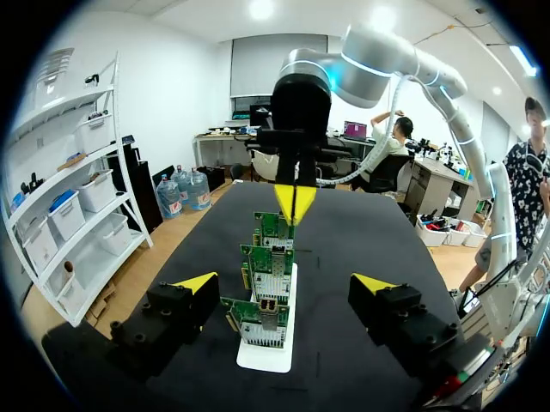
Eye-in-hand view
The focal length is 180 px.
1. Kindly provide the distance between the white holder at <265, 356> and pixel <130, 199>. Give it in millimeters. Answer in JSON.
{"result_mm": 1525}
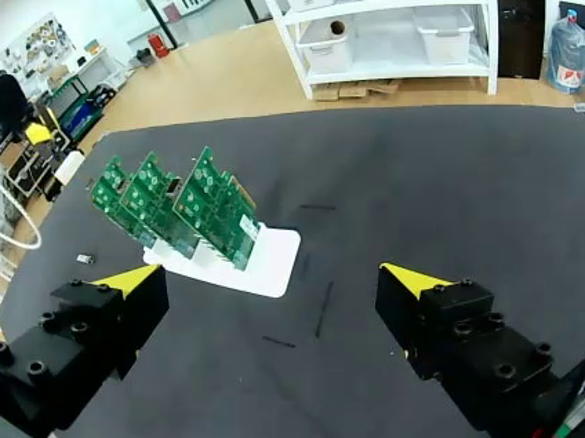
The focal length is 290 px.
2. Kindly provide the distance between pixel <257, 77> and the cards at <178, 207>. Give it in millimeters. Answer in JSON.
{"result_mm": 2280}
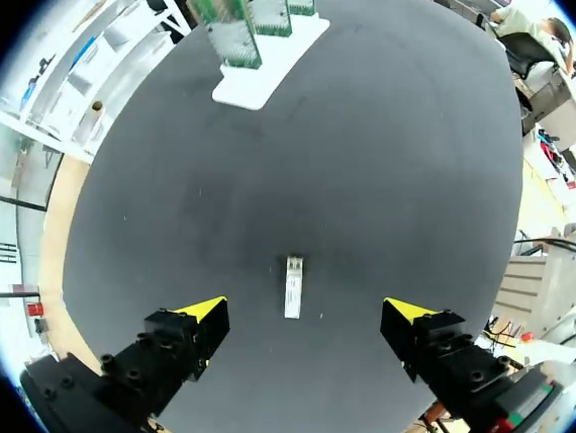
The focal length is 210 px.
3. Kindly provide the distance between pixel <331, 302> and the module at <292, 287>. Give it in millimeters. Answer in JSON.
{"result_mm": 40}
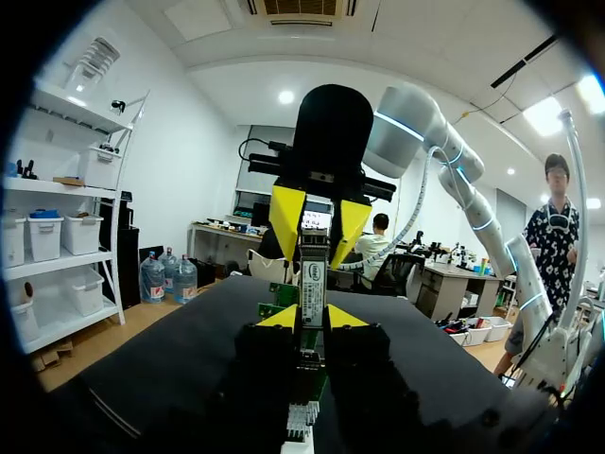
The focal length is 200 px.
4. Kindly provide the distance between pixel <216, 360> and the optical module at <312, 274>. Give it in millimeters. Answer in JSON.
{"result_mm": 271}
